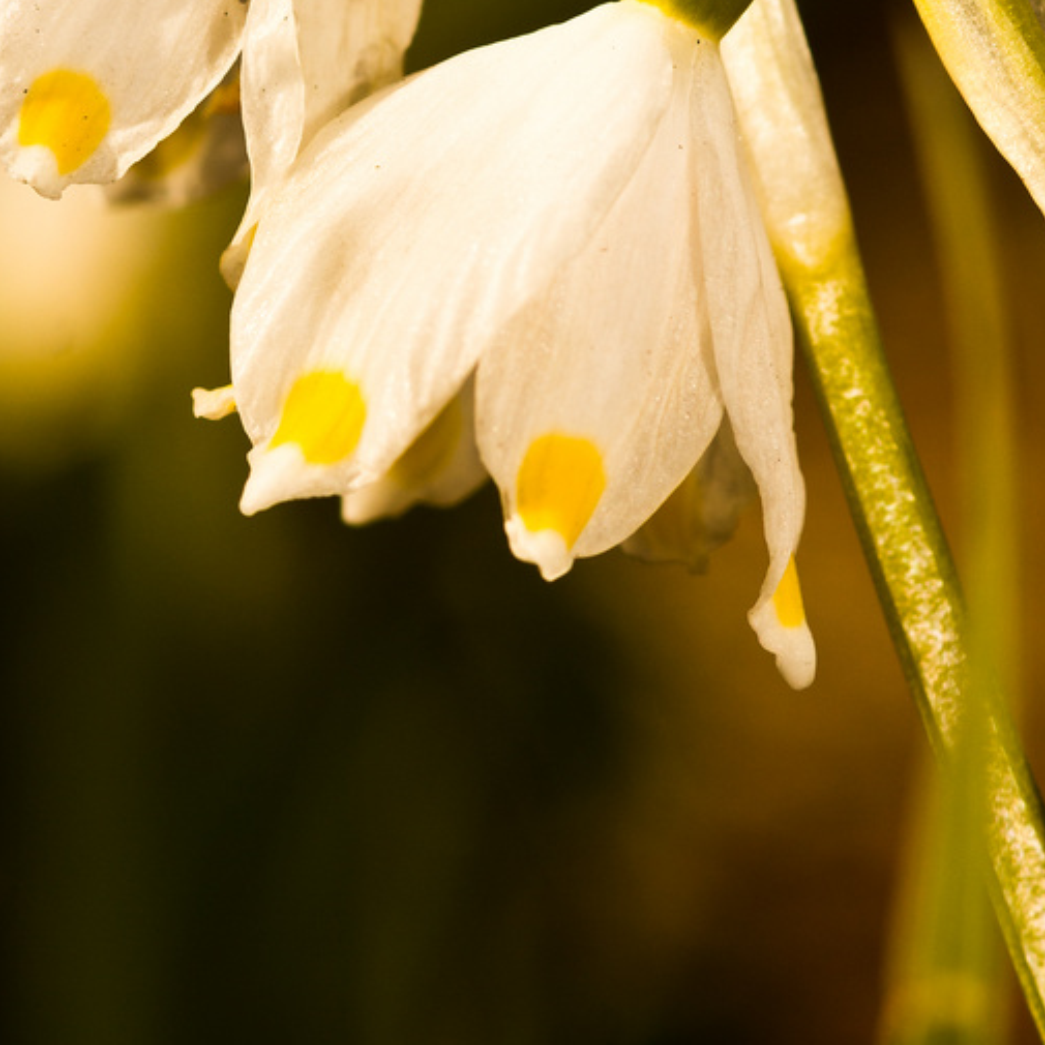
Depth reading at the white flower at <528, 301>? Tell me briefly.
About 0.099 m from the camera.
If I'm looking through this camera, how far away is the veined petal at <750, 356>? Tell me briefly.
Estimated at 0.101 m.
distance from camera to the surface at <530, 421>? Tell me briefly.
Approximately 0.100 m.
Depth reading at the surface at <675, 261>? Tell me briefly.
About 0.101 m.
